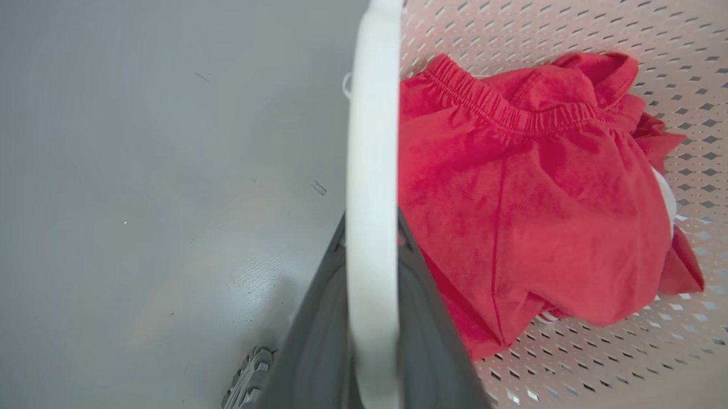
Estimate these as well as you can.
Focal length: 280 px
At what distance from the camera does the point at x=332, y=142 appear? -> Around 37.8cm.
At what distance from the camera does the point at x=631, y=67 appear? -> Around 18.0cm.
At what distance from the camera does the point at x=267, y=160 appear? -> Around 37.4cm.
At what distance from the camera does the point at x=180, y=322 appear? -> Around 38.2cm.
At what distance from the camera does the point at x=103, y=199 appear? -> Around 34.2cm.
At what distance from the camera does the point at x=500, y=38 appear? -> Around 16.9cm.
